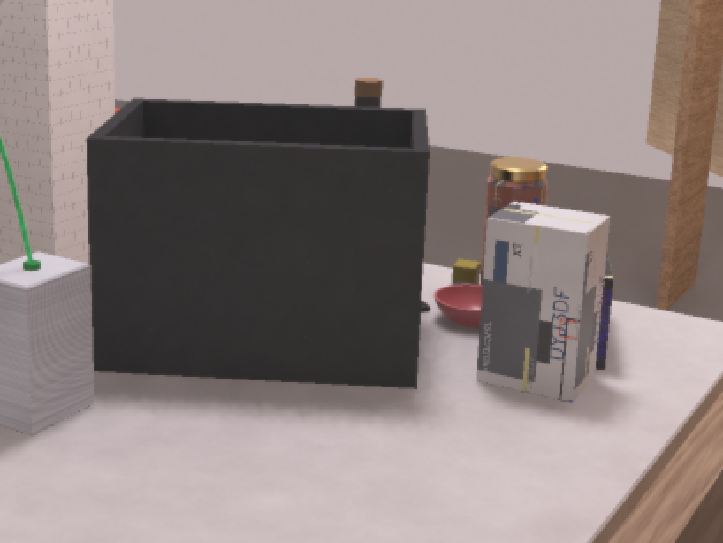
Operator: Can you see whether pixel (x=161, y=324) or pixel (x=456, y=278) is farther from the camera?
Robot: Farther: pixel (x=456, y=278)
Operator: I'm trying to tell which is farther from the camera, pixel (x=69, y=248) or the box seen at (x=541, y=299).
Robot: Pixel (x=69, y=248) sits farther back.
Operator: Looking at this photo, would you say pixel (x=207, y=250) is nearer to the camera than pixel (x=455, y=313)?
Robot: Yes
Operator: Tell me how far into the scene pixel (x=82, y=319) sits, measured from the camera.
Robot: It's 1.057 m away.
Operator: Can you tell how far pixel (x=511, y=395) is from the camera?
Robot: About 1.153 m from the camera.
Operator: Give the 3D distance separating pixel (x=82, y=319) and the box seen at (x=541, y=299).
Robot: ~0.401 m
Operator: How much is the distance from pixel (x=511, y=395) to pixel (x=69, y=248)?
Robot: Roughly 1.499 m in a straight line.
